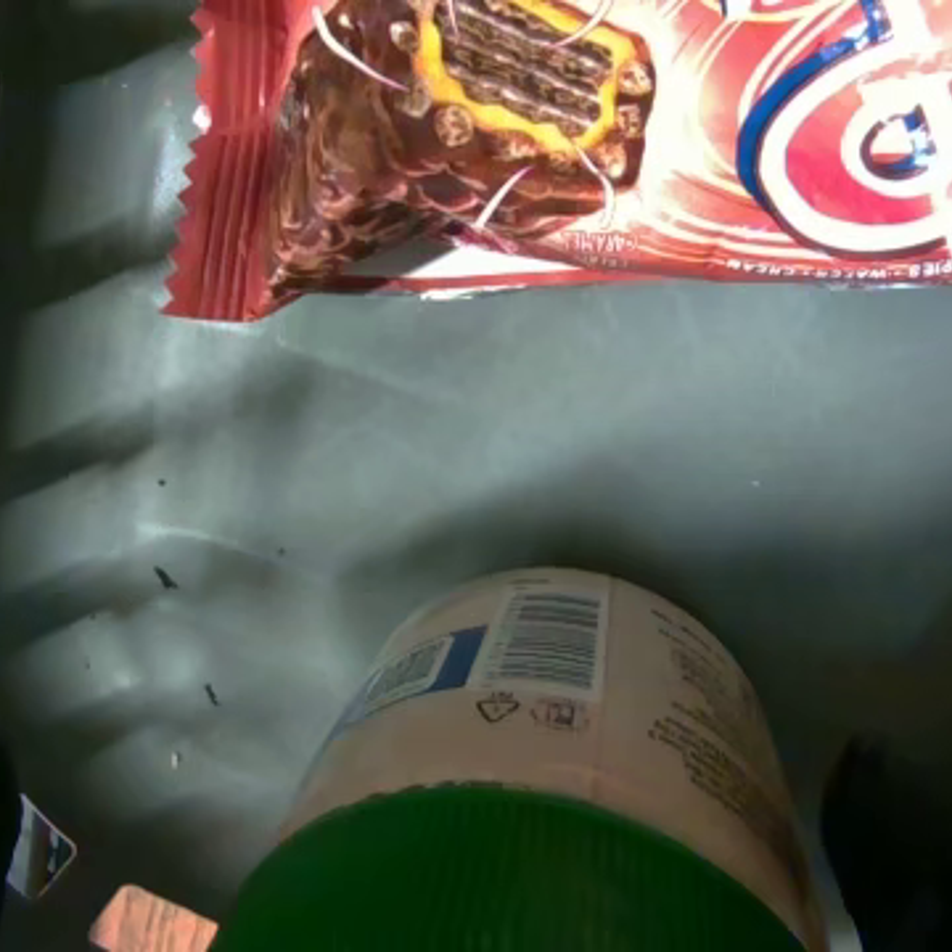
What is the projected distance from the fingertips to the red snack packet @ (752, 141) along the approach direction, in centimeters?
around 3.7 cm
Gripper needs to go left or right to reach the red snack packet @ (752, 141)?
right
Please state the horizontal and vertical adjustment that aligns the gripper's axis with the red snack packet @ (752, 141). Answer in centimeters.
right: 4.1 cm / up: 6.3 cm
